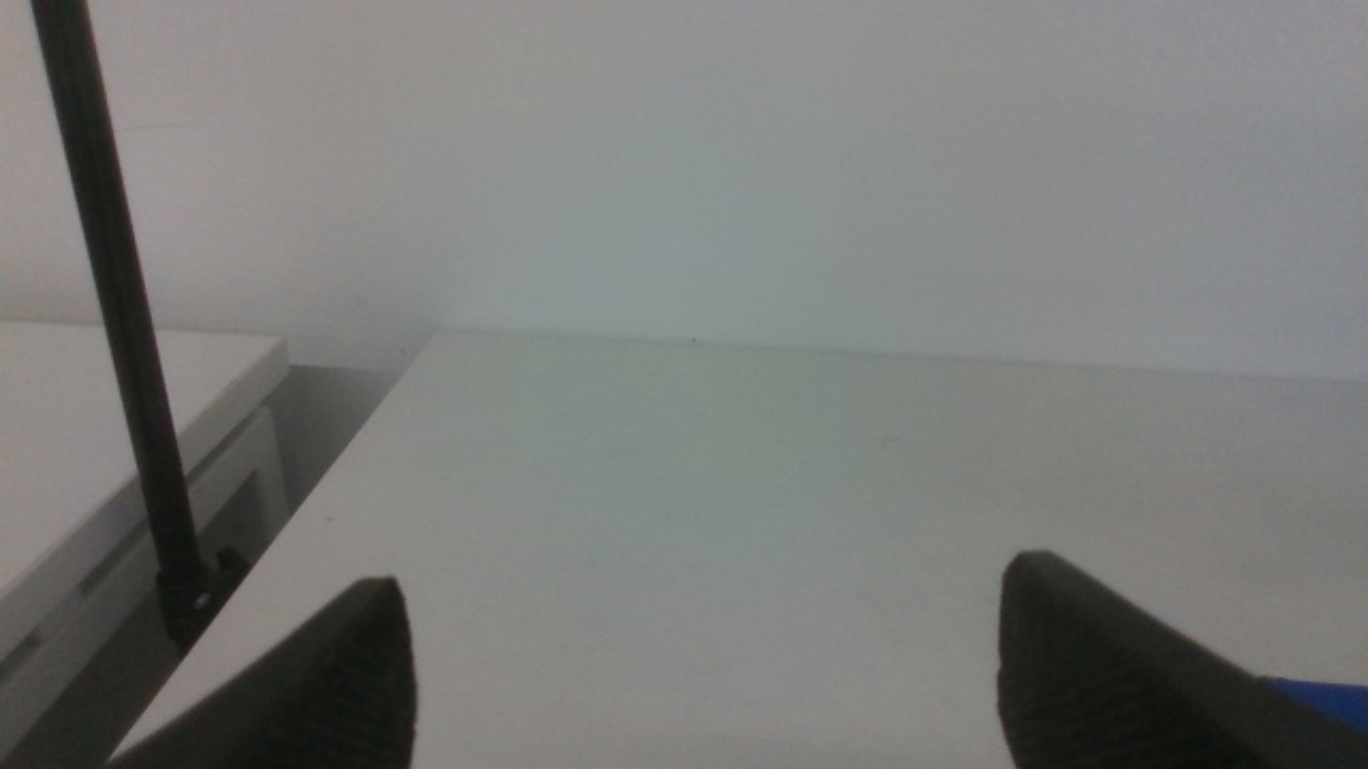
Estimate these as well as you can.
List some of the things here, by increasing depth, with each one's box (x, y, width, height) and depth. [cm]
black metal pole: [32, 0, 173, 583]; 38.7 cm
white table: [126, 331, 1242, 438]; 44.0 cm
white table: [0, 323, 289, 433]; 44.5 cm

